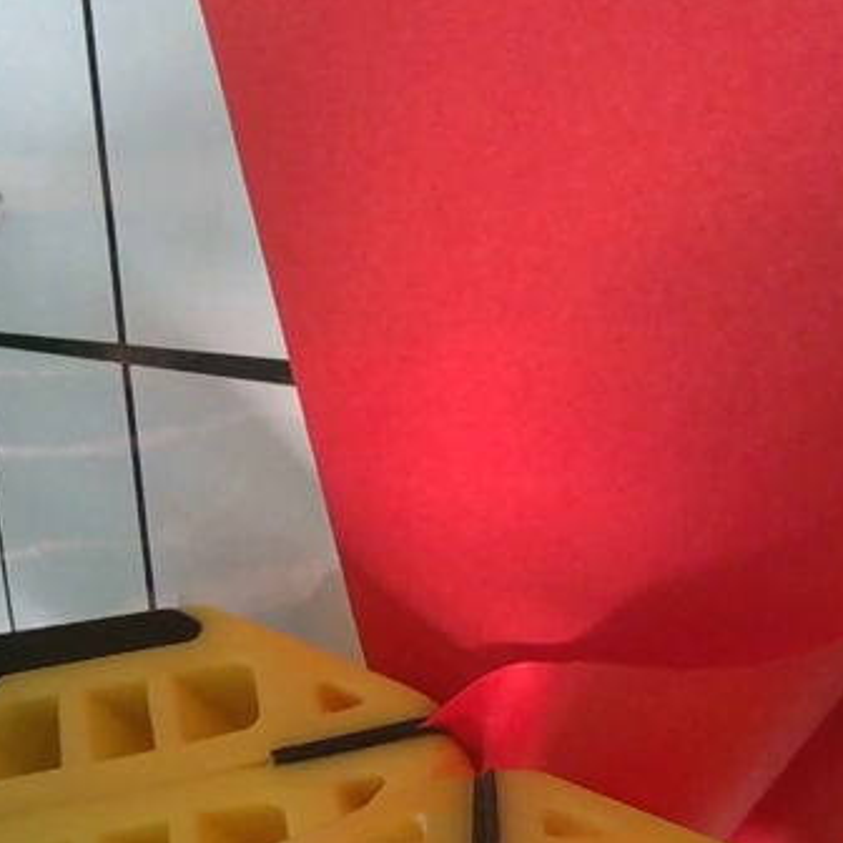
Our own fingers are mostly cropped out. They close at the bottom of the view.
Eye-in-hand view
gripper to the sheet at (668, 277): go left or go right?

right

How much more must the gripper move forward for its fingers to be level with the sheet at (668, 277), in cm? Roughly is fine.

3 centimetres

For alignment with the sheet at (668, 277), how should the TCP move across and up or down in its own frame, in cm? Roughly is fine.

2 centimetres to the right / 5 centimetres up

